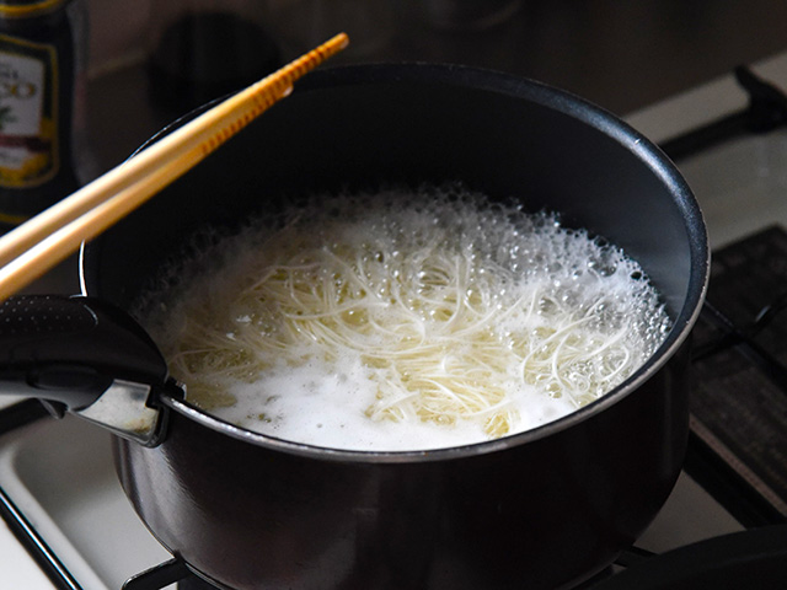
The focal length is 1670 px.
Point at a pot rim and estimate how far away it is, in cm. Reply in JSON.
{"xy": [546, 102], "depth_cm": 53.0}
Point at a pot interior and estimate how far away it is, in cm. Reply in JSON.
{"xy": [417, 154], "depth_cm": 57.5}
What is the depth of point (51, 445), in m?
0.56
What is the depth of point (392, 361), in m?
0.52
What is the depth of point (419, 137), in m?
0.57
